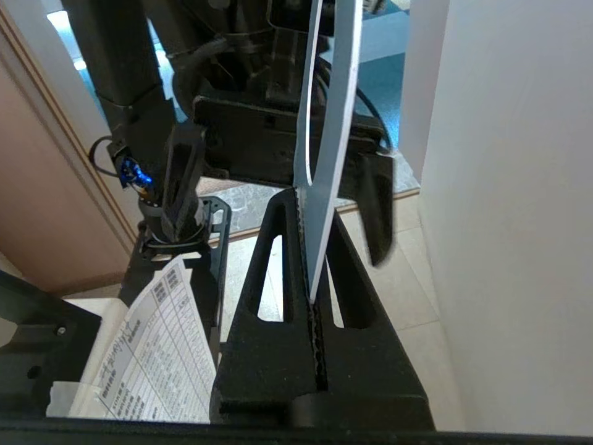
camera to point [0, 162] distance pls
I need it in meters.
The range from the camera to point [0, 162] is 0.867 m.
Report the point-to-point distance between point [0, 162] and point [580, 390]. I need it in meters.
Taking depth into account, point [0, 162] and point [580, 390] are 1.130 m apart.
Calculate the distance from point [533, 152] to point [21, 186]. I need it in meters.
The estimated distance from point [21, 186] to point [533, 152] is 1.051 m.
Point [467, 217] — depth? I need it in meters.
The range from the camera to point [467, 217] is 0.807 m.
